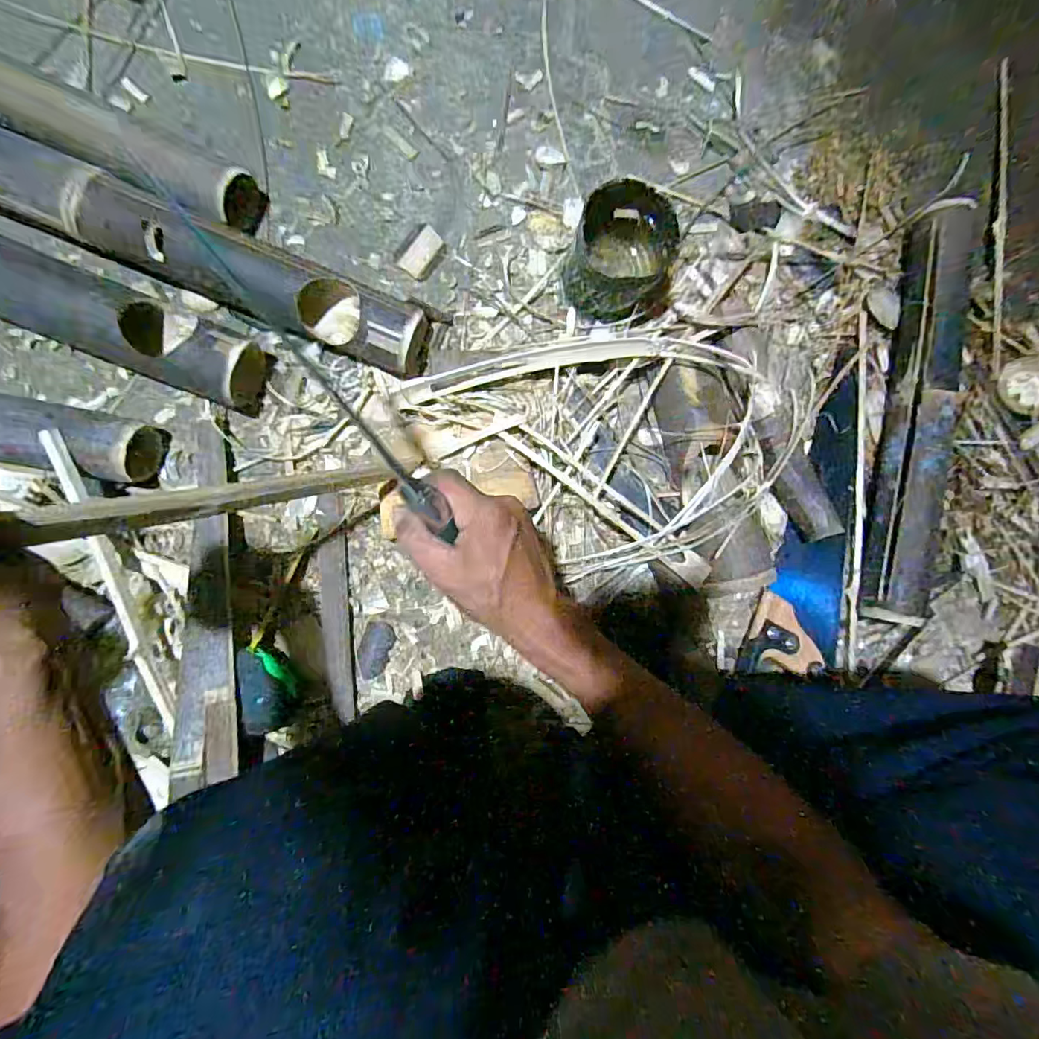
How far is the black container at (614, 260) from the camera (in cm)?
58.5
